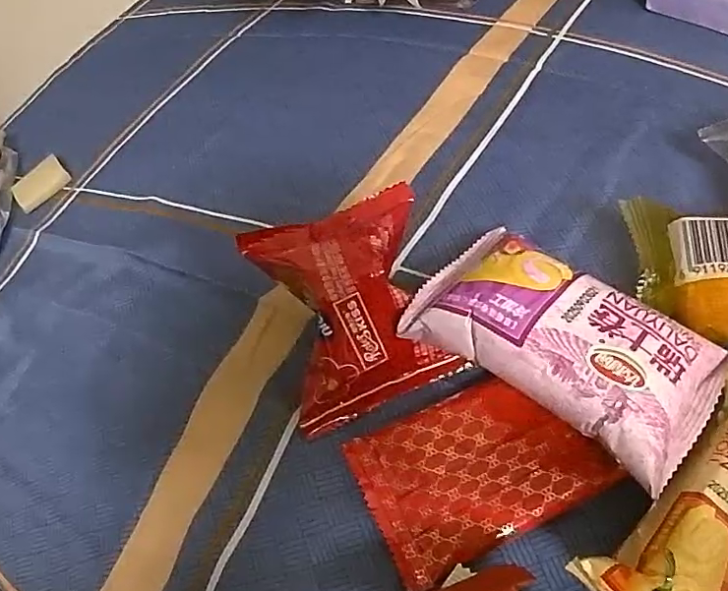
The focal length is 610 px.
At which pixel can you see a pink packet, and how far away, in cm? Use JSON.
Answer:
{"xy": [580, 361], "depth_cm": 16.3}

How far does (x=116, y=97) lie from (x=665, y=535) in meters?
0.453

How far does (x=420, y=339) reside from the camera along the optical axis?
198 mm

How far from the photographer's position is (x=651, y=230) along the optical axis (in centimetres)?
20.5

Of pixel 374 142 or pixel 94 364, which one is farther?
pixel 374 142

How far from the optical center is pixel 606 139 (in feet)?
0.937

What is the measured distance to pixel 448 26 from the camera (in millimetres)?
381

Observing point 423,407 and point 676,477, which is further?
point 423,407

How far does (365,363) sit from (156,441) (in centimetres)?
9.5

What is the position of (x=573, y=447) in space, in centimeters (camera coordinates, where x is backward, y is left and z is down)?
(-18.6, -6.9, 4.8)

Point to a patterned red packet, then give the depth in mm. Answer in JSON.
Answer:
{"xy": [472, 479], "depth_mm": 187}

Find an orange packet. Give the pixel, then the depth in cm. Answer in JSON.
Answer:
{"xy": [718, 548], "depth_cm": 13.4}

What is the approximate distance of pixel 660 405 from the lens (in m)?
0.153

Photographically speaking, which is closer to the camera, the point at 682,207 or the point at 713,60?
the point at 682,207

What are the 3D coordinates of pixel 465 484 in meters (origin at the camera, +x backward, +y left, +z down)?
(-0.186, -0.033, 0.060)

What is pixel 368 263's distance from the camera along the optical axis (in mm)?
200

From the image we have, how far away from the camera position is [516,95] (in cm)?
31.8

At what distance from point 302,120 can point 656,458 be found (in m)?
0.267

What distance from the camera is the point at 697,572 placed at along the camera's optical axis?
5.16 inches

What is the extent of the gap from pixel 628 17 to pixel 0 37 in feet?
3.067
